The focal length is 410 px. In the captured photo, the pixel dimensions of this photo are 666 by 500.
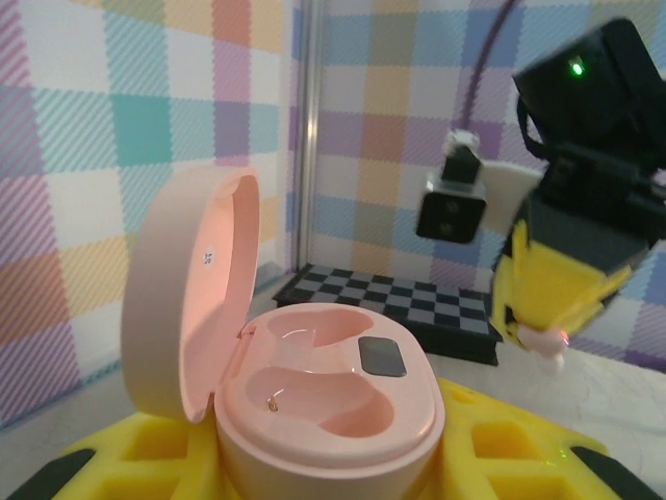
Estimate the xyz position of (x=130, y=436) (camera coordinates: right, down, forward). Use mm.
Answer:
(-31, 30, 65)

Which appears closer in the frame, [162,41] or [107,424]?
[107,424]

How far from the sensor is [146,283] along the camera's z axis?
0.178 feet

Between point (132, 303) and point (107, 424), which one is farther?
point (107, 424)

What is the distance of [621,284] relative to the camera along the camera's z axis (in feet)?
0.68

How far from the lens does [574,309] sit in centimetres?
18.8

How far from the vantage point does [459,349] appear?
23.80 inches

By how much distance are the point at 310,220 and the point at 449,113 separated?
0.36m

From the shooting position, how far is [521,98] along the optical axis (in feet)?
0.96

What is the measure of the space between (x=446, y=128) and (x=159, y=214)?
2.492ft

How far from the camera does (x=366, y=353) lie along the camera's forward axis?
81 mm

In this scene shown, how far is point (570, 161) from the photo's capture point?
223 millimetres

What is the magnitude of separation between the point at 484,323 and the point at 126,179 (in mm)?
552

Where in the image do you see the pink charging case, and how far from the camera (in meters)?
(333, 407), 0.068 meters

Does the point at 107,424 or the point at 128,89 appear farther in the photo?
the point at 128,89

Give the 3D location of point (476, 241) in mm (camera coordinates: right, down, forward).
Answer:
(281, -19, 768)

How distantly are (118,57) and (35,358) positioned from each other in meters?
0.37

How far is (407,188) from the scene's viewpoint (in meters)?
0.81
